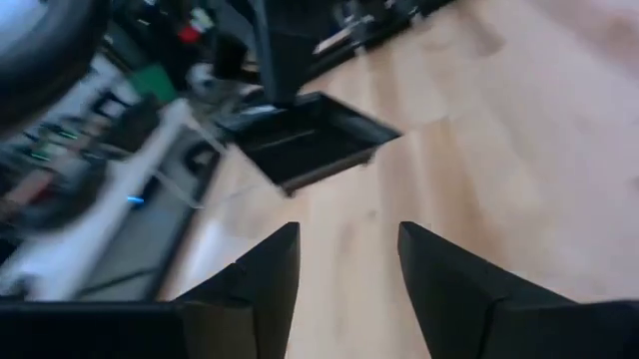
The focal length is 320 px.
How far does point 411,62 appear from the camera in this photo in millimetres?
469

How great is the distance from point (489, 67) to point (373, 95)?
15.5 centimetres

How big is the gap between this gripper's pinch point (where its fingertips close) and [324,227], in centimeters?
23.0

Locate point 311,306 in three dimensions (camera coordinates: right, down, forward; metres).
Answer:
(-0.009, 0.108, 0.281)

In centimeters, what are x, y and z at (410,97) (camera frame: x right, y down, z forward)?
(11.4, -10.9, 41.1)

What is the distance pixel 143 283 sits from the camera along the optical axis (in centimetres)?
42.7

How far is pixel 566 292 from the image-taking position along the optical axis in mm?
186

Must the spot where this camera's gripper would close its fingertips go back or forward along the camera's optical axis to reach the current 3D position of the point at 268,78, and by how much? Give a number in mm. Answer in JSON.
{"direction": "forward", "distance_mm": 49}

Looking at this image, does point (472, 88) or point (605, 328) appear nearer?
point (605, 328)

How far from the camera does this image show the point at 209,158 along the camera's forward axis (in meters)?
0.64

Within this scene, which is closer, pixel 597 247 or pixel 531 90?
pixel 597 247

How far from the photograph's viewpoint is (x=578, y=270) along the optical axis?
18.9 centimetres

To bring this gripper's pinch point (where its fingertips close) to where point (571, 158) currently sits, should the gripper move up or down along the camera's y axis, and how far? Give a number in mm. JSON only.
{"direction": "up", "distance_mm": 38}

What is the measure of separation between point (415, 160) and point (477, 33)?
227 millimetres

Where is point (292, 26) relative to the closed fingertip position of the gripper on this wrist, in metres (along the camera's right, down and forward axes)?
(-0.024, -0.095, 0.047)

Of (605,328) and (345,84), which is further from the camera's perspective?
(345,84)

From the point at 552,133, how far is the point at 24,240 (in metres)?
0.49

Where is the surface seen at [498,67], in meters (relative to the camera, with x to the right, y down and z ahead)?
(0.195, -0.128, 0.354)

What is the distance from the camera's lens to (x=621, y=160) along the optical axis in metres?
0.22

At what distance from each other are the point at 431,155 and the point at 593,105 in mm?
131

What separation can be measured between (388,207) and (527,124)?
5.56 inches

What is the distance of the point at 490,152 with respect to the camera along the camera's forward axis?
0.928 ft

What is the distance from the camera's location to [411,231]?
0.317ft

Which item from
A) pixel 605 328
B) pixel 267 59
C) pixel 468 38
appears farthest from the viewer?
pixel 468 38

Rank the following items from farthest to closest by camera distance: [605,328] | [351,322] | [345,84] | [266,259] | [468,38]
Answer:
[345,84] > [468,38] > [351,322] > [266,259] > [605,328]

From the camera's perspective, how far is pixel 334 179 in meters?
0.38

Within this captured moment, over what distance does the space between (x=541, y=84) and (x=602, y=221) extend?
0.16 m
